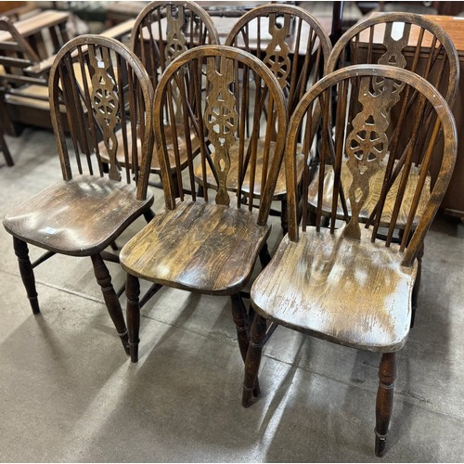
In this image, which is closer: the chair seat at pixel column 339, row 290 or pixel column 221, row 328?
chair seat at pixel column 339, row 290
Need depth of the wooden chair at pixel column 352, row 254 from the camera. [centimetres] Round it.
185
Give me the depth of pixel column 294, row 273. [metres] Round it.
1.80
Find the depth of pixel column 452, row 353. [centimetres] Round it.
209
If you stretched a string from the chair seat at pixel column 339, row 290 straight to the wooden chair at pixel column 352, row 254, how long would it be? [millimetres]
146
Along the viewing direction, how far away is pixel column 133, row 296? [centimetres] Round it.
197
